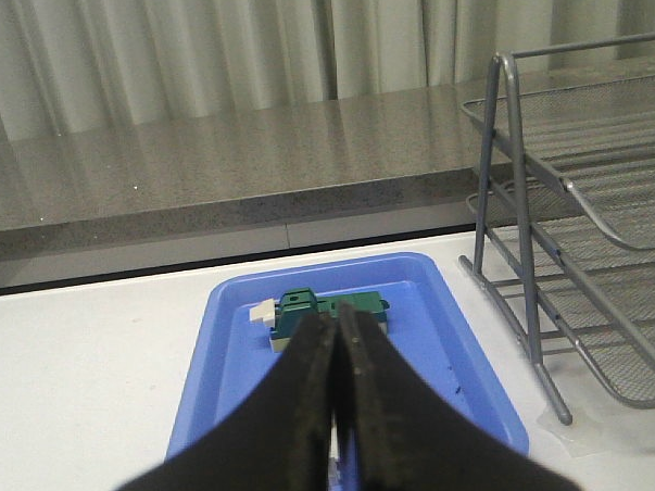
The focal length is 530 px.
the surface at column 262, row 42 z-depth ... 115.1 cm
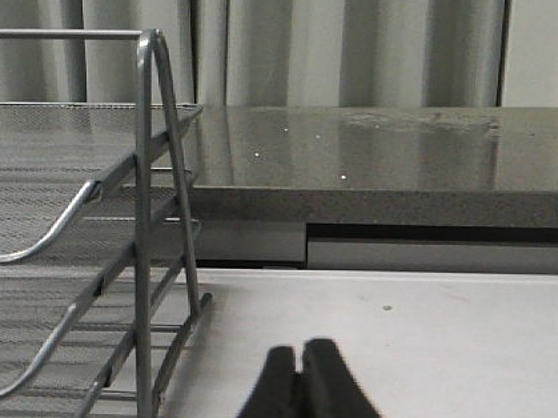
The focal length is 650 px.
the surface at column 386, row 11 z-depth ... 121.7 cm
